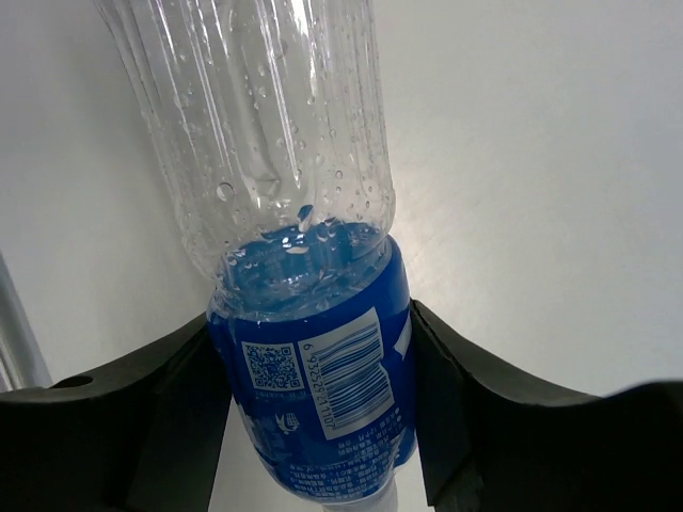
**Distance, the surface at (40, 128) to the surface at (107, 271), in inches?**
~4.1 inches

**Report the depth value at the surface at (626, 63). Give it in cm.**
~29.3 centimeters

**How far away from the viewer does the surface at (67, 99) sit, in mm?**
~271 millimeters

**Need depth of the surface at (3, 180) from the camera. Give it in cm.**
~26.6 centimeters

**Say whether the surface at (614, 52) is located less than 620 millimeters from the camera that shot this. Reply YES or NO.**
YES

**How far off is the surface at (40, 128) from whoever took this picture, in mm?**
~269 millimeters

